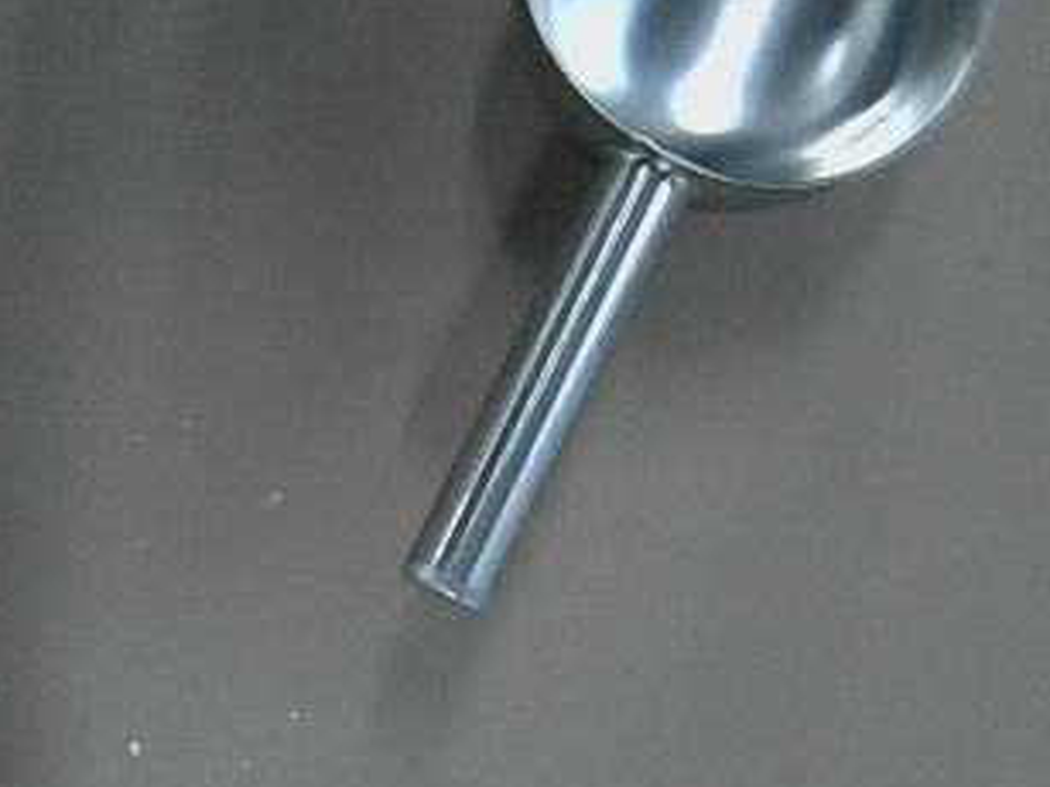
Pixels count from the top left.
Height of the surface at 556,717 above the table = 0.0 centimetres
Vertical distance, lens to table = 35.8 centimetres
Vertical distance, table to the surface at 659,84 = 2.6 centimetres
